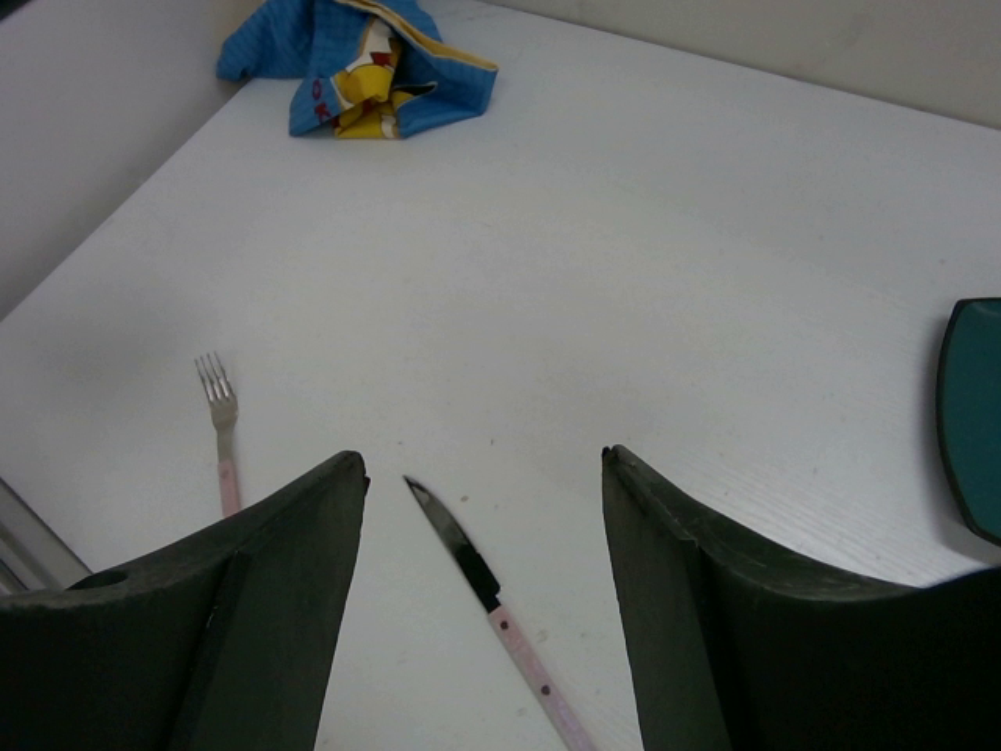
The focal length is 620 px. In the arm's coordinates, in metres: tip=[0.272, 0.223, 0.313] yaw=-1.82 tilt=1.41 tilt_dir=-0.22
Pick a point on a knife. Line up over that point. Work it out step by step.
Knife: pixel (493, 603)
Going straight down, the gripper lands at: (584, 638)
Offset right in the image: about -0.059 m
Offset up in the image: about 0.023 m
Image right, in the arm's axes = (cos(yaw), sin(yaw)) = (cos(-1.82), sin(-1.82)) = (-0.247, -0.969)
Image up, in the arm's axes = (-sin(yaw), cos(yaw)) = (0.969, -0.247)
Move = offset right * image right + offset up * image up = -0.059 * (-0.247, -0.969) + 0.023 * (0.969, -0.247) = (0.037, 0.051) m
New position = tip + move = (0.272, 0.223) + (0.037, 0.051) = (0.309, 0.274) m
Distance to move = sqrt(0.037^2 + 0.051^2) = 0.063 m
Lined up to begin with (within 0.02 m)? 0.063 >= 0.02, so no
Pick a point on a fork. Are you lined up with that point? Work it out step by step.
Fork: pixel (222, 423)
Going straight down, the gripper lands at: (584, 638)
Offset right in the image: about -0.287 m
Offset up in the image: about 0.175 m
Image right, in the arm's axes = (cos(yaw), sin(yaw)) = (cos(-1.82), sin(-1.82)) = (-0.247, -0.969)
Image up, in the arm's axes = (-sin(yaw), cos(yaw)) = (0.969, -0.247)
Move = offset right * image right + offset up * image up = -0.287 * (-0.247, -0.969) + 0.175 * (0.969, -0.247) = (0.240, 0.235) m
New position = tip + move = (0.272, 0.223) + (0.240, 0.235) = (0.512, 0.458) m
Distance to move = sqrt(0.240^2 + 0.235^2) = 0.336 m
Lined up (within 0.02 m)? 0.336 >= 0.02, so no
